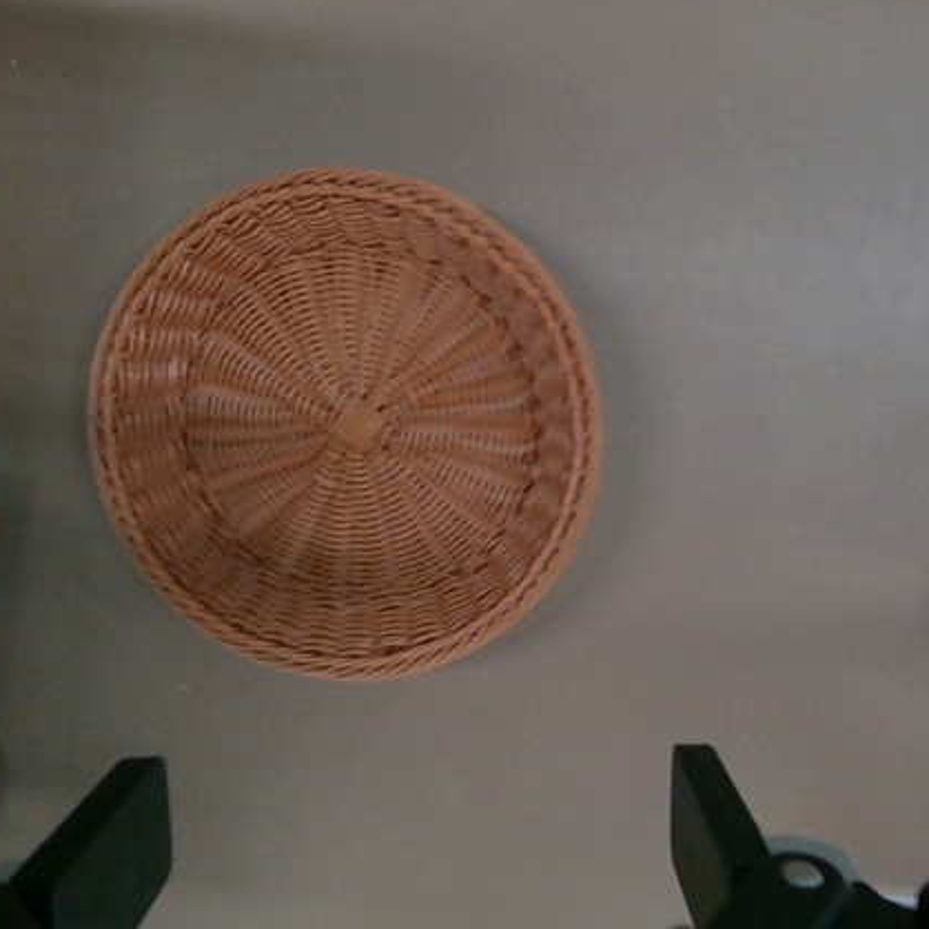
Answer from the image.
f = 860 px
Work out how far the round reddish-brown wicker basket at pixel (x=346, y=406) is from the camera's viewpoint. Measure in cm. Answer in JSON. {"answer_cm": 53.2}
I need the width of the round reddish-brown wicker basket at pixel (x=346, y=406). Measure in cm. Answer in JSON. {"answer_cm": 29.1}
